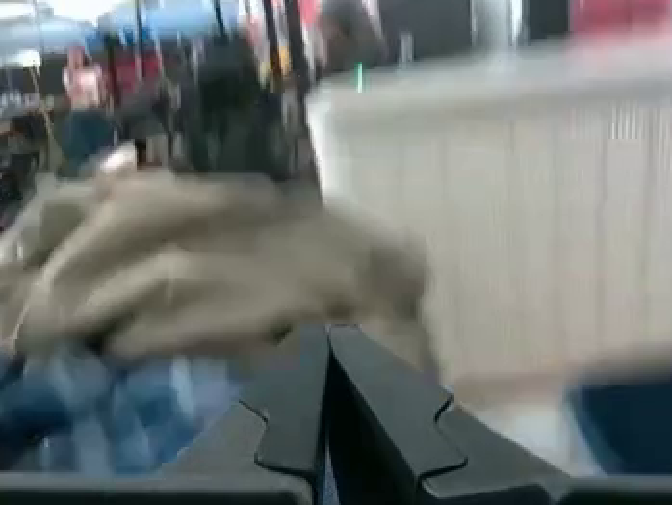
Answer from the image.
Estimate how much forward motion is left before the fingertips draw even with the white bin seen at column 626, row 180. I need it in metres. 0.297 m.
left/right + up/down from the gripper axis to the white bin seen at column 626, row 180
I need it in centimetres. 21.8 cm right and 4.3 cm down.
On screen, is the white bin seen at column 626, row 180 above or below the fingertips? Above.
